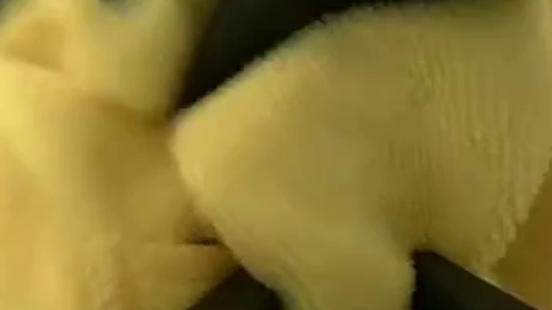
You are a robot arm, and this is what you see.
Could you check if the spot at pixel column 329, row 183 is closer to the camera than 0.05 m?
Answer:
No
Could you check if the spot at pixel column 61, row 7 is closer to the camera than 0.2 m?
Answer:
Yes
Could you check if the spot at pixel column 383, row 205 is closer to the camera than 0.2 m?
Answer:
Yes
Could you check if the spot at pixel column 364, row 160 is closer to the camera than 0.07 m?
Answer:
No
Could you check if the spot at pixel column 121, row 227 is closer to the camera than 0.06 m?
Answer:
No
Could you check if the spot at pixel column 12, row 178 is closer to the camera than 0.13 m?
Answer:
Yes
